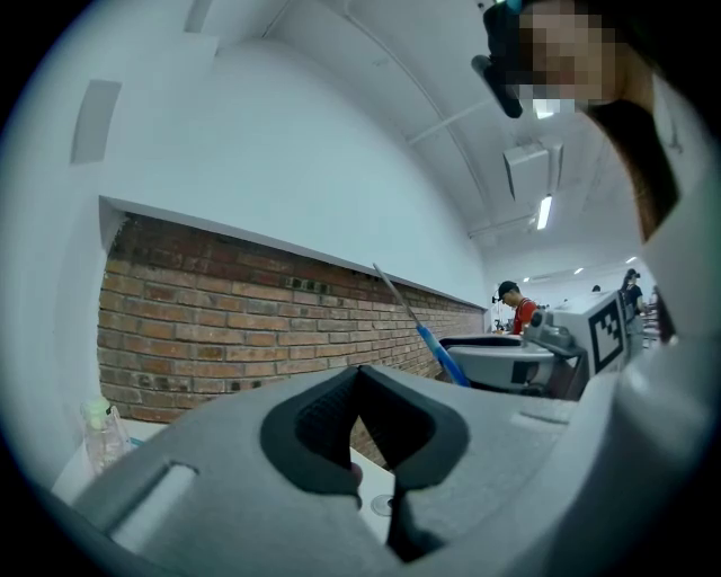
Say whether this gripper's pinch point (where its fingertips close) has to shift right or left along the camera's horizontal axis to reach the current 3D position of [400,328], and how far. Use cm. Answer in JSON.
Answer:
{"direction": "right", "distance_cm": 28.2}

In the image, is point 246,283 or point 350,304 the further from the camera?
point 350,304

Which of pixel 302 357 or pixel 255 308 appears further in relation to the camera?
pixel 302 357

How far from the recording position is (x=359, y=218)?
835 millimetres

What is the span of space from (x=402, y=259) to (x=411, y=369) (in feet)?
2.794

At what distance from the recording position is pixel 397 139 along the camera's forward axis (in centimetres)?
141.9

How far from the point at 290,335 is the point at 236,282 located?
0.295 metres

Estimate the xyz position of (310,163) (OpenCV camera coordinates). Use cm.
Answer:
(-22.5, -55.1, 65.6)

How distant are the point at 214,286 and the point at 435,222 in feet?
6.193

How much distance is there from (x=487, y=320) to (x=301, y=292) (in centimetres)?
478.5

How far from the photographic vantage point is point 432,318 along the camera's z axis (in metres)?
1.597

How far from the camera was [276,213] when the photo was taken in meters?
0.535

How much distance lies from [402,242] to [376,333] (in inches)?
24.01

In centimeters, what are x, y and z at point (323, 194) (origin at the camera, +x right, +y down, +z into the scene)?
(-16.1, -40.6, 69.2)

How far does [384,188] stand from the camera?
105.4 centimetres

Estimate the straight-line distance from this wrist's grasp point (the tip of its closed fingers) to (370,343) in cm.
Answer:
89.7

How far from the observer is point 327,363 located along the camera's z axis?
75.3 cm

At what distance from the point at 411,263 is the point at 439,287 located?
1.721 feet

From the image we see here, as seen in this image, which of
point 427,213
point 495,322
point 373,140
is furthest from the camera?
point 495,322

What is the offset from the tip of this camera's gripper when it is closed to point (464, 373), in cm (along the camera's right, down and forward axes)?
(8.4, 2.4, 1.7)

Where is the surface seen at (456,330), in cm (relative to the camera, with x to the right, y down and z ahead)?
(133.8, 62.0, 214.3)

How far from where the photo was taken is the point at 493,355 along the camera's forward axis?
112mm

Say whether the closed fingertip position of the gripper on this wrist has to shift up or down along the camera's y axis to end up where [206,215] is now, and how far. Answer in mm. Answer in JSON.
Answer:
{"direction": "up", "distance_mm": 259}

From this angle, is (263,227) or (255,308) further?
(255,308)

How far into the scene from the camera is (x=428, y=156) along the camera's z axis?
190.4 centimetres

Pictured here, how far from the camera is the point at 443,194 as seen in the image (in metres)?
2.199

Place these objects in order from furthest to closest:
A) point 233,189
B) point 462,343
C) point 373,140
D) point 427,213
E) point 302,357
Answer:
point 427,213 → point 373,140 → point 302,357 → point 233,189 → point 462,343
